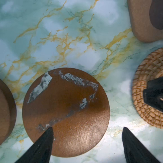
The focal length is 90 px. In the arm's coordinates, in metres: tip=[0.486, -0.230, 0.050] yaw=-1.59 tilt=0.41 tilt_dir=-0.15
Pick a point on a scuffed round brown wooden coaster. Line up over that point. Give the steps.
Scuffed round brown wooden coaster: at (66, 112)
Going straight down, the gripper lands at: (85, 120)
Error right in the picture ≈ -0.023 m
Error up in the picture ≈ 0.010 m
Picture right, in the arm's axes = (cos(yaw), sin(yaw)) = (cos(-1.59), sin(-1.59)) = (-0.019, -1.000)
Picture up, in the arm's axes = (-sin(yaw), cos(yaw)) = (1.000, -0.019)
Move = error right · picture right + error up · picture up = -0.023 · (-0.019, -1.000) + 0.010 · (1.000, -0.019) = (0.010, 0.023) m
Goal = tip + move = (0.486, -0.230) + (0.010, 0.023) = (0.496, -0.207) m
Length of the move = √(0.010² + 0.023²) = 0.025 m
Lined up before the move (within 0.02 m)? 0.025 ≥ 0.02, so no
